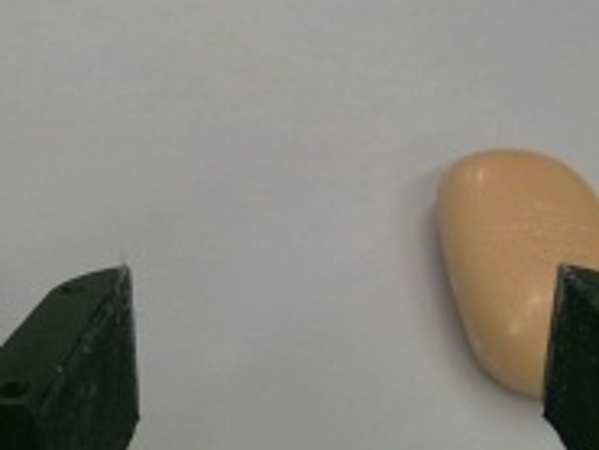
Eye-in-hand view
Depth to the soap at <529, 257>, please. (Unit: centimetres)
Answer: 21.1 centimetres
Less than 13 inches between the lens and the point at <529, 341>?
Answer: Yes
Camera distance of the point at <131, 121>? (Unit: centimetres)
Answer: 26.8 centimetres
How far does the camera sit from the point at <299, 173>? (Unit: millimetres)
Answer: 259 millimetres
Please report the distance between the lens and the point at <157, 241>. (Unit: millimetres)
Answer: 233 millimetres
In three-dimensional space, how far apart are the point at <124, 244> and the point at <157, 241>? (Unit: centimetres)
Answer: 1.1 centimetres
